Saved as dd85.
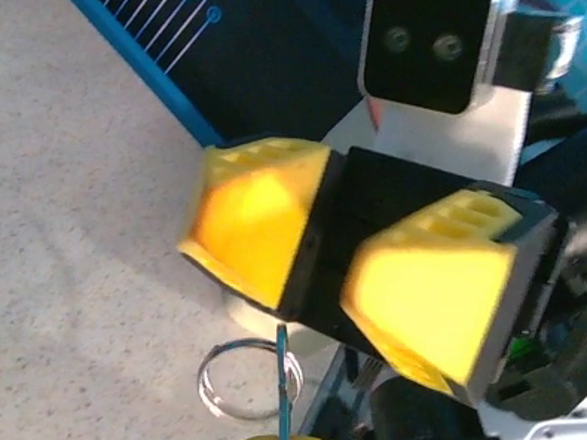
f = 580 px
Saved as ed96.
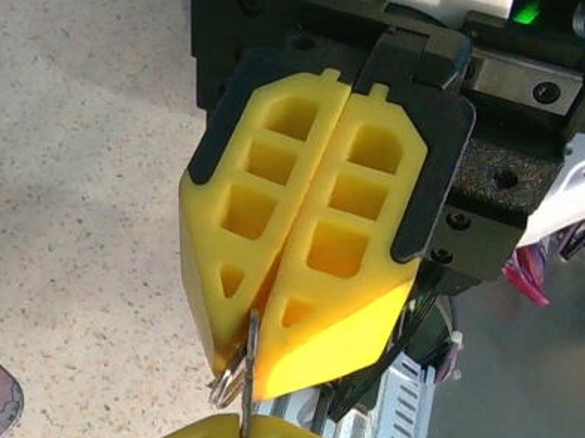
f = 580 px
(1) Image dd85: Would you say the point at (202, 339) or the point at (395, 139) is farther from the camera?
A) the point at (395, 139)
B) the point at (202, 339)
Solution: B
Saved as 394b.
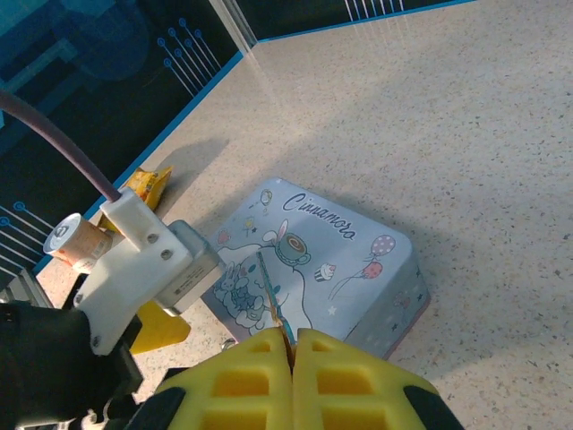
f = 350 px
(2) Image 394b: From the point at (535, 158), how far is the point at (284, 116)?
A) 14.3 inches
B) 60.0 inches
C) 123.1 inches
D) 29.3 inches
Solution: A
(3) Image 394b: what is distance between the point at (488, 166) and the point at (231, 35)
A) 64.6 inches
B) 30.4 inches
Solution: B
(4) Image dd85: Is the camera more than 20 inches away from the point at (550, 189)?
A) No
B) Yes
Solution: A
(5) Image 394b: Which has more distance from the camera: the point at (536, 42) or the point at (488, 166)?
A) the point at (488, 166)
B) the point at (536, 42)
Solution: B
